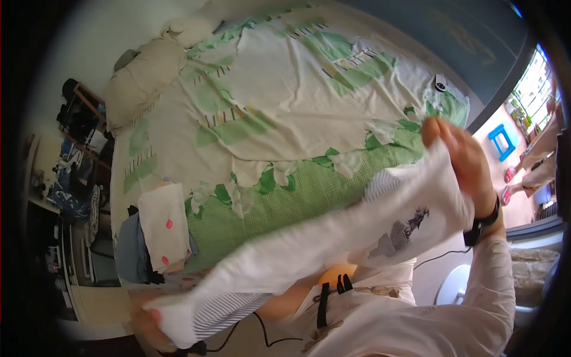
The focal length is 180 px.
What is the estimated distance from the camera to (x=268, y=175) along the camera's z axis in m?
0.481

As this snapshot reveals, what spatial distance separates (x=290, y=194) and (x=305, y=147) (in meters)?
0.131

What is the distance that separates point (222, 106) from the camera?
2.017ft

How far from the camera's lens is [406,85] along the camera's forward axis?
1.539 ft

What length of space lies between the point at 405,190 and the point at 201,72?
984 mm

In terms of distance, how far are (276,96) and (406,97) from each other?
42.9 centimetres

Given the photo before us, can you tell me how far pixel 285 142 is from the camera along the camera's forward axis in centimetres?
50.4

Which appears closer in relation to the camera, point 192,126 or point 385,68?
point 385,68

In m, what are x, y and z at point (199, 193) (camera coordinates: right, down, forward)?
(-0.288, 0.056, 0.516)

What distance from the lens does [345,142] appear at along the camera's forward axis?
1.497 feet

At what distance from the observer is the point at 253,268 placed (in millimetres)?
120

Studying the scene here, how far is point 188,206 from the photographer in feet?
1.666

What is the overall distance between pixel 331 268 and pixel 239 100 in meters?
0.811

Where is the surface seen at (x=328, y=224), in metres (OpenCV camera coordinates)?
(0.022, 0.029, 0.104)

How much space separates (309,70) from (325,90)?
0.125 m

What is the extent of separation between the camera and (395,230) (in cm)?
29.4

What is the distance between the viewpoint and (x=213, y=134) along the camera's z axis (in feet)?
1.898

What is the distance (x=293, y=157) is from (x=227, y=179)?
8.05 inches

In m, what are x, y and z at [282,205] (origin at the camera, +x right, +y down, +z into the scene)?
(-0.024, 0.076, 0.454)
